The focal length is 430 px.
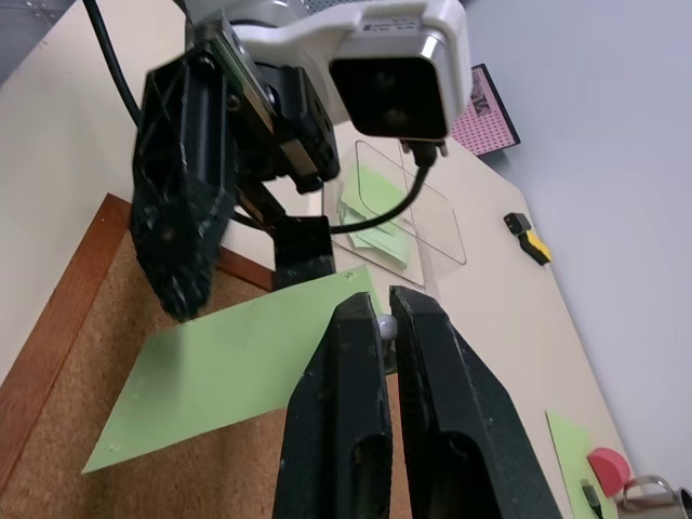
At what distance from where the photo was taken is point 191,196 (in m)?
0.094

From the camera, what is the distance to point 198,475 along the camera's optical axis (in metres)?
0.199

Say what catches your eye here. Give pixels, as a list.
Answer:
- pushpin (386, 325)

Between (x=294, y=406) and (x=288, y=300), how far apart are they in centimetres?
6.4

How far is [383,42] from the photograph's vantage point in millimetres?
134

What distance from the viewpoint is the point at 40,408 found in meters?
0.170

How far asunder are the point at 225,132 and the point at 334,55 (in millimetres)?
52

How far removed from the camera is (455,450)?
0.199 feet

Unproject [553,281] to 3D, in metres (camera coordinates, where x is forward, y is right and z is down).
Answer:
(0.728, 0.366, 0.037)

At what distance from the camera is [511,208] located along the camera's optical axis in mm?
784

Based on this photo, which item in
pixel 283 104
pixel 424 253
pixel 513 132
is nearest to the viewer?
pixel 283 104

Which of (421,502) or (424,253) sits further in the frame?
(424,253)

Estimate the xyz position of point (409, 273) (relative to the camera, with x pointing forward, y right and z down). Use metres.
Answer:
(0.446, 0.072, 0.013)

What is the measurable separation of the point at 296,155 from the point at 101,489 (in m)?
0.156

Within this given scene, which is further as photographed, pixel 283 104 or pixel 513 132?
pixel 513 132

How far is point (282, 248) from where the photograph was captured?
194 millimetres

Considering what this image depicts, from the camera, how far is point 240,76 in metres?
0.125

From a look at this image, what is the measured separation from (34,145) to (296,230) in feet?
0.532
